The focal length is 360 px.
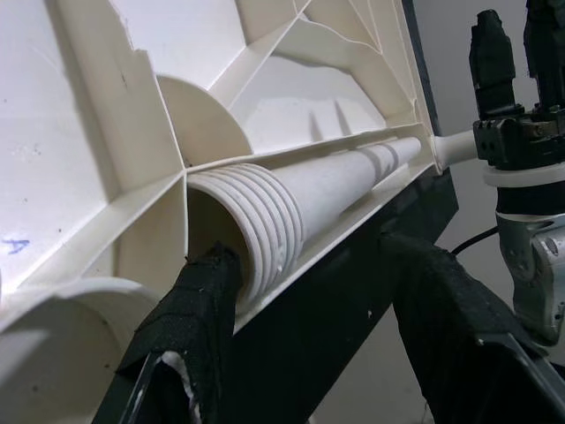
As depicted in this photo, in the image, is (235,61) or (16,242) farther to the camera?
(235,61)

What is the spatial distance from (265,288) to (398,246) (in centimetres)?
4.8

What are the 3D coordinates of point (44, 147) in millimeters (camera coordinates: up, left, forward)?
(20, 74, 109)

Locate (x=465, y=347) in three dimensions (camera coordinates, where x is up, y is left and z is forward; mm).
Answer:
(-23, -31, 63)

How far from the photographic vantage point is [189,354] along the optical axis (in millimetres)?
62

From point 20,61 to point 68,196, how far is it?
4.2 centimetres

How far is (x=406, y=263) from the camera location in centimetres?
8.7

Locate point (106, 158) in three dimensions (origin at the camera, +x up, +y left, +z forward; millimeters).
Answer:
(19, 62, 122)

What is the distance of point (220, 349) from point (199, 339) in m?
0.014

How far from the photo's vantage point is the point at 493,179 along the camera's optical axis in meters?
0.241

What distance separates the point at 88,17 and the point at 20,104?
37 mm

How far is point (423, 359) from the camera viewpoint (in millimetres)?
76

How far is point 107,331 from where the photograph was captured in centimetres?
11.6

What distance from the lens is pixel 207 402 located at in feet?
0.229

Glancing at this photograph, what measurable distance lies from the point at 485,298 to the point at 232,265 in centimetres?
5.7

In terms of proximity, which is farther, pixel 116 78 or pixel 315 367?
pixel 315 367

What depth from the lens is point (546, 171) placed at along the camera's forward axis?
220 millimetres

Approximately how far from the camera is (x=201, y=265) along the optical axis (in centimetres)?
8.6

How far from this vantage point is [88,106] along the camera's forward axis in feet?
0.396

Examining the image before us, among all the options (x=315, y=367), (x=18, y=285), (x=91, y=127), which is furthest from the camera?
(x=315, y=367)

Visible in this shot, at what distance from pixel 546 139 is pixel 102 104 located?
235 mm

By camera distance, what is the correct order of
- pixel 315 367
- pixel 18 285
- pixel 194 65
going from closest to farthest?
pixel 18 285 < pixel 194 65 < pixel 315 367

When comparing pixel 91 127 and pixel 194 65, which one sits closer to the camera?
pixel 91 127
